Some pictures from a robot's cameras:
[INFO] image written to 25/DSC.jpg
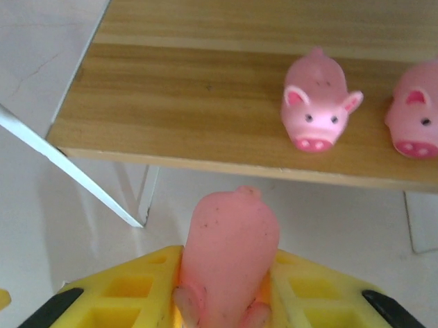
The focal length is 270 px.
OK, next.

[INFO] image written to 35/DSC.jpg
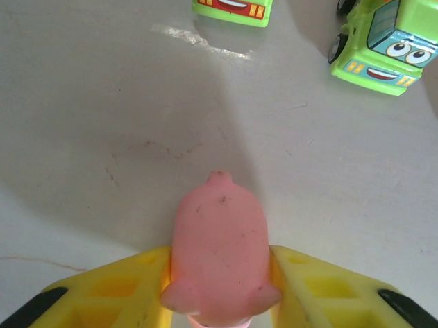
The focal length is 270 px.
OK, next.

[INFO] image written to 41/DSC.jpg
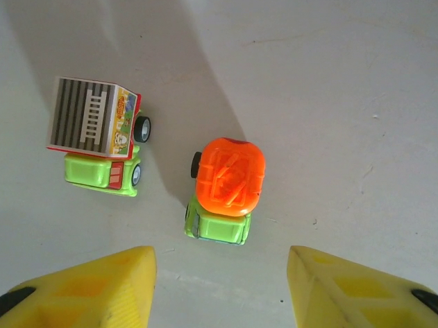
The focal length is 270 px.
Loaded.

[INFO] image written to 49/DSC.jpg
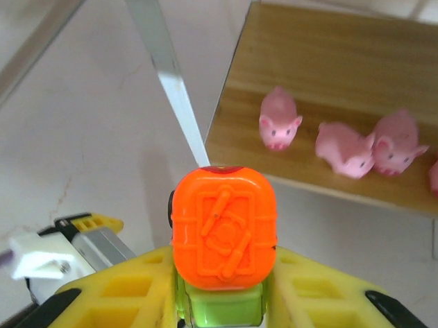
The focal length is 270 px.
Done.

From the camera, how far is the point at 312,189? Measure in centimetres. Around 22.2 centimetres
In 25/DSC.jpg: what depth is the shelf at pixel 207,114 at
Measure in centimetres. Around 15.0 centimetres
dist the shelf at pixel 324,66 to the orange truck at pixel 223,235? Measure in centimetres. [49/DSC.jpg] Around 24.2 centimetres
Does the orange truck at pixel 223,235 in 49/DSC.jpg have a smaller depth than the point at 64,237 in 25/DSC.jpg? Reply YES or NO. YES
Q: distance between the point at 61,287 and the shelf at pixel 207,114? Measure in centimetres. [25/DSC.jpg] Around 23.9 centimetres
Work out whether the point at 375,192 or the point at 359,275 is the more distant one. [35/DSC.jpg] The point at 375,192
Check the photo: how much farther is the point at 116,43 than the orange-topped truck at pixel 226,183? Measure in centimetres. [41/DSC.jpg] Around 3.9 centimetres
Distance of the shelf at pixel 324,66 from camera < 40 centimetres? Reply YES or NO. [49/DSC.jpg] YES
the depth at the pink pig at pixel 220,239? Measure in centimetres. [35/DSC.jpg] Around 7.6 centimetres
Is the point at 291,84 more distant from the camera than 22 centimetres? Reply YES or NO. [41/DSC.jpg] NO
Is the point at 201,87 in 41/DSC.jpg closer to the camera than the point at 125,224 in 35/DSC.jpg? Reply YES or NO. NO
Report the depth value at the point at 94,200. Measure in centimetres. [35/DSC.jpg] Around 10.0 centimetres
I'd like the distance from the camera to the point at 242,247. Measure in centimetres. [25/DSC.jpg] Around 7.5 centimetres
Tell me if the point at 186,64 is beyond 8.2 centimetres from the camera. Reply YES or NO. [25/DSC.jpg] YES
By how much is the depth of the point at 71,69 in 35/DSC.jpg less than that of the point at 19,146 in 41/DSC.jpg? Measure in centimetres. 3.9 centimetres
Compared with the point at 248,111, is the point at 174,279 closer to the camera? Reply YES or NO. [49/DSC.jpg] YES
